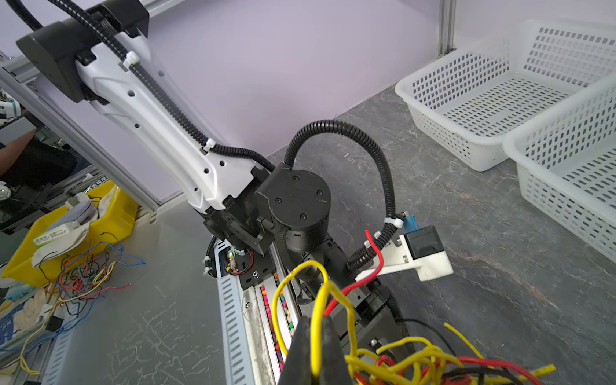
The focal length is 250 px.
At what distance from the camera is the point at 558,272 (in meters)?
0.32

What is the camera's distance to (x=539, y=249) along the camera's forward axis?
0.34 meters

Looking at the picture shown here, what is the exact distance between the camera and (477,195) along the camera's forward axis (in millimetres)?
425

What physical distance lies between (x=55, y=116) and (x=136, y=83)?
453 mm

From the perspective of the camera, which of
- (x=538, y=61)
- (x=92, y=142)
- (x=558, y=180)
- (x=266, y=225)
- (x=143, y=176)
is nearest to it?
(x=266, y=225)

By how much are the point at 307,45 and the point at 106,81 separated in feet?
1.70

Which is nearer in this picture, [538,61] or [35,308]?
[538,61]

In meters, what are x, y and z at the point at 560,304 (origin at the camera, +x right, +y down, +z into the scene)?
(0.312, 0.130, 0.299)

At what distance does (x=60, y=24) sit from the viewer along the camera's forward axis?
0.752 ft

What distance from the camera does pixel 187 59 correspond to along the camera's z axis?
0.57 metres

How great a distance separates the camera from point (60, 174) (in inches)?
43.29

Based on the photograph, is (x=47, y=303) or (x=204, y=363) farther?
(x=47, y=303)

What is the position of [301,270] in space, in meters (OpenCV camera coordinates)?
(-0.006, 0.075, 0.257)

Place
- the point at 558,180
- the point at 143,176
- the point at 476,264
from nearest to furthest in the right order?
the point at 558,180
the point at 476,264
the point at 143,176

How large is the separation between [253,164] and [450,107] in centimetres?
50.6

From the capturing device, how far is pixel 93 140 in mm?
593

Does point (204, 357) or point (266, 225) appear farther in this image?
point (204, 357)

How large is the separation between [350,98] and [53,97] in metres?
0.72

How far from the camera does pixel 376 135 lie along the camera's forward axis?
2.030 ft

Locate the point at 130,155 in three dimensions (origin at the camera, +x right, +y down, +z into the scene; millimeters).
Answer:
(-455, -89, 642)

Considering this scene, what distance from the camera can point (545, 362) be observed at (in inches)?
10.78

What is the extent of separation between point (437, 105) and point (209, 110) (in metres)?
0.57

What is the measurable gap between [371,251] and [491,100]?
527 mm
